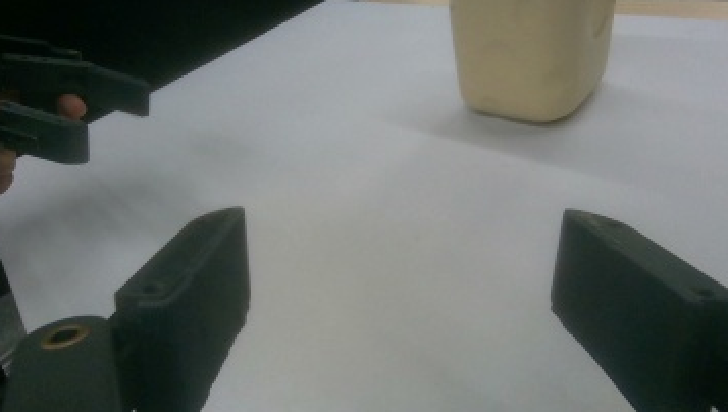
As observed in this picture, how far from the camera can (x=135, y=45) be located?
99.3cm

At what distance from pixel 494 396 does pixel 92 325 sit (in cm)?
15.2

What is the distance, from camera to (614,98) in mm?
306

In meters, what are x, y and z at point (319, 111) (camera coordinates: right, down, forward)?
(-0.040, -0.083, 0.390)

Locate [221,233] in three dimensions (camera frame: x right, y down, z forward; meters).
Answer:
(-0.028, 0.005, 0.085)

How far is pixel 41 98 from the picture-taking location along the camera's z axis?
27.9cm

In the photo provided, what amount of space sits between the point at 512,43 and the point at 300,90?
0.732 feet

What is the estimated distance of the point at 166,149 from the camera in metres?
0.396

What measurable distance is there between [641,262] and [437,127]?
0.262 meters

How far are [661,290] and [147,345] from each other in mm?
80

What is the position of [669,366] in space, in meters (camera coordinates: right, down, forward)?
(0.047, 0.025, 0.069)

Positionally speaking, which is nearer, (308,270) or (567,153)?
(308,270)

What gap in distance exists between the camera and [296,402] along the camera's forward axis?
0.189 meters

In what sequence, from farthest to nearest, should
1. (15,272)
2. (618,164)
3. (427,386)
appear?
(15,272), (618,164), (427,386)

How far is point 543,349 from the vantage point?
0.599 feet

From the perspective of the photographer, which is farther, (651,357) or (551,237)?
(551,237)

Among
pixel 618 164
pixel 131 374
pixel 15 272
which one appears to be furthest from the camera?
pixel 15 272

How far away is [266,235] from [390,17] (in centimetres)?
37.0

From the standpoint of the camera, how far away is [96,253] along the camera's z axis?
0.300 meters

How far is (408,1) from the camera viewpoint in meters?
0.625

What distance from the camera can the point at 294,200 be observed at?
0.981 ft

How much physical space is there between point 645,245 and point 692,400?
26 millimetres

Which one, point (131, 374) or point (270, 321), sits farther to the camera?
point (270, 321)
